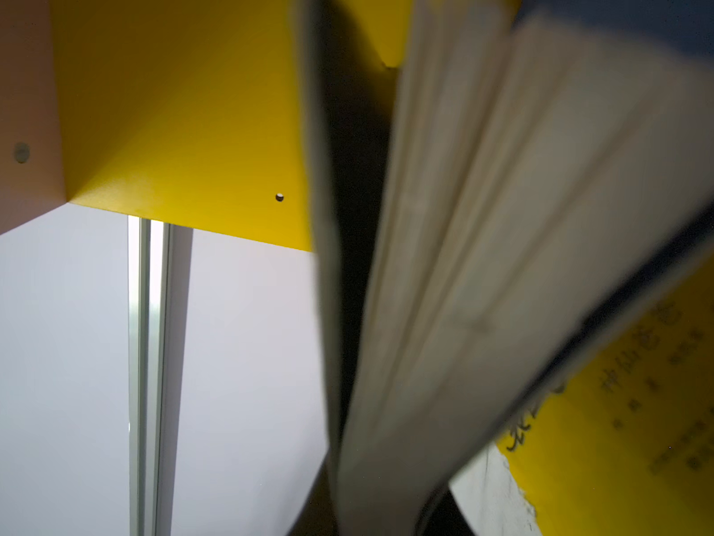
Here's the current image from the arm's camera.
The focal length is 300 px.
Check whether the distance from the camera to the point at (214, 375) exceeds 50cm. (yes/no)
No
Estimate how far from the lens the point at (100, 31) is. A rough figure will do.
Around 17cm
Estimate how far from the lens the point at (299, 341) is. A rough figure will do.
Around 42cm
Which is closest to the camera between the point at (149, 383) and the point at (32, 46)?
The point at (32, 46)
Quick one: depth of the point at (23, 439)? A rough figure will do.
Around 41cm
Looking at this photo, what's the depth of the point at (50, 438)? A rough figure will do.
Around 42cm
